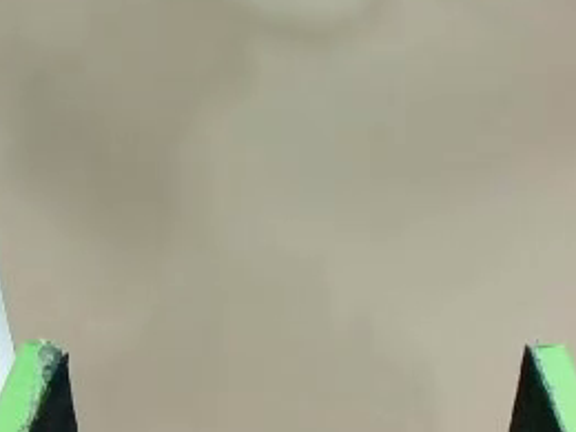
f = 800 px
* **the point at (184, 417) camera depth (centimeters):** 34.7
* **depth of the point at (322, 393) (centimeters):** 36.8
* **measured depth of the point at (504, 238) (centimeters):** 44.9
